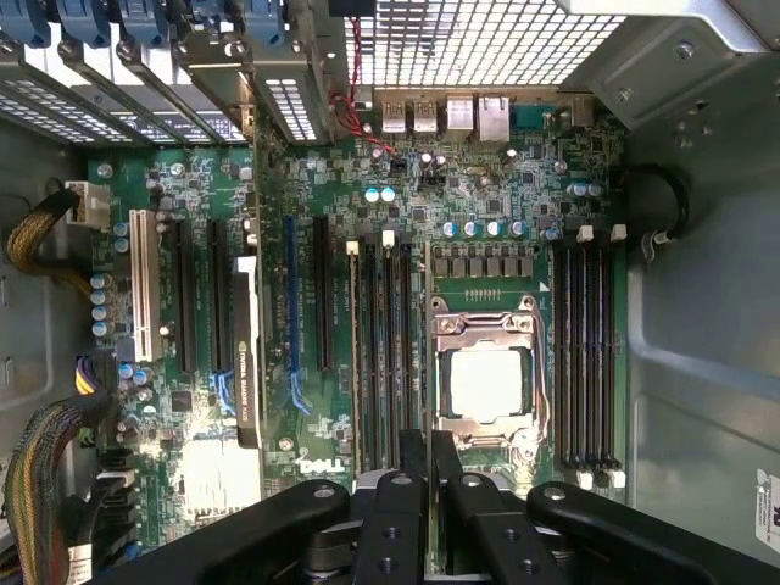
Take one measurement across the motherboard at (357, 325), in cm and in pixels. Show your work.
Physical size ≈ 31.0 cm
Endpoints: (111, 350), (624, 299)
Apparent size = sqrt((624 - 111)^2 + (350 - 299)^2) = 516 px
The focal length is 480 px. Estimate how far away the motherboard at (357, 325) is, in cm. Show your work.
Distance from the camera = focal length * physical size / apparent size = 480 * 31.0 / 516 = 28.8 cm
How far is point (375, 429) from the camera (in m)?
0.29
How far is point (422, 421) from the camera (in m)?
0.29
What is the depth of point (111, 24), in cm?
16.8
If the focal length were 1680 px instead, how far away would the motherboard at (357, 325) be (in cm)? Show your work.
Distance from the camera = focal length * physical size / apparent size = 1680 * 31.0 / 516 = 100.9 cm
